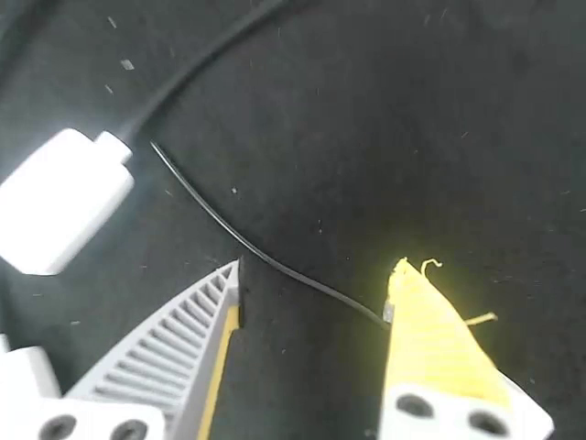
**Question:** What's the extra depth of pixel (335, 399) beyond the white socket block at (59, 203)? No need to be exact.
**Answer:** Roughly 23 mm

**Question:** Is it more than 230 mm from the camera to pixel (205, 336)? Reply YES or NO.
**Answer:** NO

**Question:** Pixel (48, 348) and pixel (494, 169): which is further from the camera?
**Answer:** Pixel (494, 169)

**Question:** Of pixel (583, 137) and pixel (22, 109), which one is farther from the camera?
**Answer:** Pixel (583, 137)

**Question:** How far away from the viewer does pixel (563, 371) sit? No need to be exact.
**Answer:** Roughly 181 mm

